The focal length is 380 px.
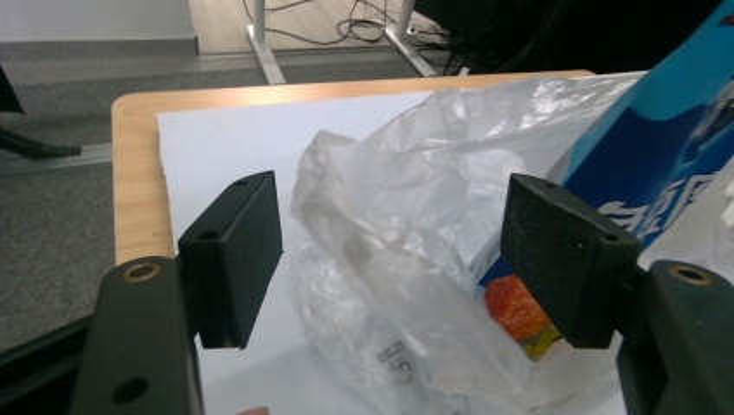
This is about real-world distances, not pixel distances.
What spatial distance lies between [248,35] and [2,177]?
1.138 m

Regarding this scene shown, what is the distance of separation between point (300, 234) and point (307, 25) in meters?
1.928

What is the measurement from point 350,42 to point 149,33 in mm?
928

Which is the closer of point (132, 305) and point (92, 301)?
point (132, 305)

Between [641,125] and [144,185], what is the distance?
0.362 metres

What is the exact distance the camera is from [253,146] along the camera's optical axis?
372 millimetres

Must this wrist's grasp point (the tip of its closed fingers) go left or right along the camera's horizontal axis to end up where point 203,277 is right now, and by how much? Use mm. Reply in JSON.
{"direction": "left", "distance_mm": 38}

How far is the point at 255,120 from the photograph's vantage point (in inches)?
15.69

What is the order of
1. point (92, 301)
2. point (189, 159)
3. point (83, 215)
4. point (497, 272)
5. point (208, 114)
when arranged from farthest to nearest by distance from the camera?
point (83, 215) > point (92, 301) > point (208, 114) > point (189, 159) > point (497, 272)

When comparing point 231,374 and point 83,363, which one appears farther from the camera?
point 231,374

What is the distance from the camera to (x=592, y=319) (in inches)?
3.15

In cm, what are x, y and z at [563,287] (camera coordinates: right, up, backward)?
(4.5, -1.8, -8.5)

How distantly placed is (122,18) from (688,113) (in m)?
1.737

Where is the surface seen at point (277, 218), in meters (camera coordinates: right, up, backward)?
(-0.027, -0.003, -0.115)

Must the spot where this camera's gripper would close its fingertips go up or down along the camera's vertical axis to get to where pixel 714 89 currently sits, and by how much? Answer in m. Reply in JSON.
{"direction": "up", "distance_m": 0.037}

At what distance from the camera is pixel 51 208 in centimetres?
97.2

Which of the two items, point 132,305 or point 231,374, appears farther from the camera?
point 231,374

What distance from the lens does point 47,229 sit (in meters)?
0.933

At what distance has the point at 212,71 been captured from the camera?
1.526 metres

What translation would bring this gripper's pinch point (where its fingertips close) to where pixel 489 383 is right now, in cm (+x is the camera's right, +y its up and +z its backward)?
(5.6, -9.2, -7.9)

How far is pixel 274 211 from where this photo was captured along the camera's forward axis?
4.32 inches

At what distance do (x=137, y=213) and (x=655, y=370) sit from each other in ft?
1.156

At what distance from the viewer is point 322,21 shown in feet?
6.650

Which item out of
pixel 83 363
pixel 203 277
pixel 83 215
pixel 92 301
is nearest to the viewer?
pixel 83 363

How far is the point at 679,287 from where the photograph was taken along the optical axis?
0.065m

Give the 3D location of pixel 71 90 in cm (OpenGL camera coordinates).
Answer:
(-101.8, 40.4, -128.5)

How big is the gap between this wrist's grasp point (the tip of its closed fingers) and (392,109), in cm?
37.7
